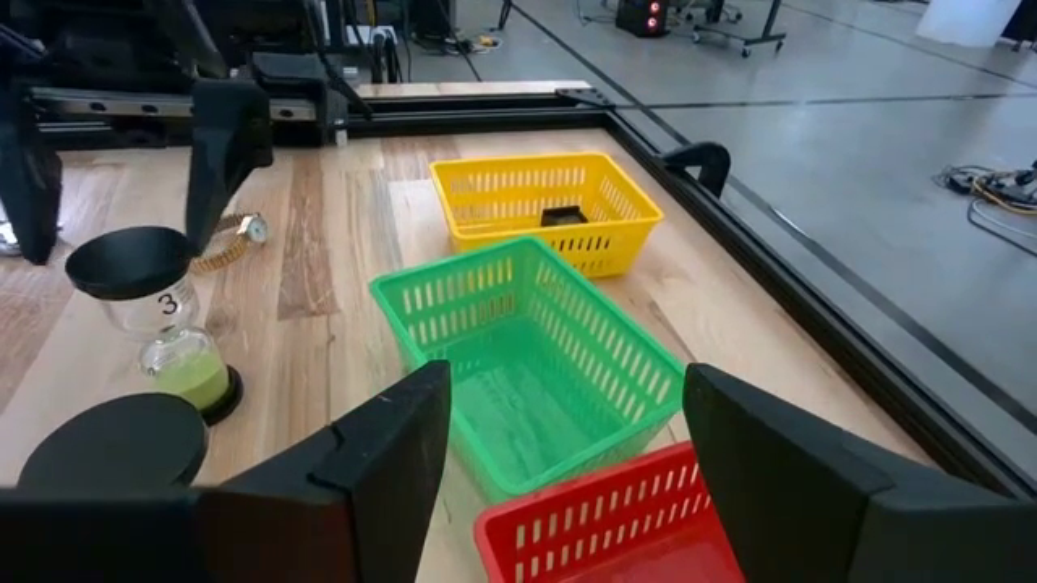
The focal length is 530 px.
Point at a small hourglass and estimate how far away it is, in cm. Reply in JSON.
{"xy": [127, 266], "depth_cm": 22.5}
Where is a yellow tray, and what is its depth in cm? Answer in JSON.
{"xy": [498, 191], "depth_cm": 44.1}
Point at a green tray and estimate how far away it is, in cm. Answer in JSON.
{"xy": [567, 379], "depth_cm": 32.3}
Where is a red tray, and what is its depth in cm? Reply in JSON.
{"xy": [621, 525], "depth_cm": 23.1}
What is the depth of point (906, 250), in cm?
219.6
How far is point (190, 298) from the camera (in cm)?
25.1
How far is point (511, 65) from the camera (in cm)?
352.0
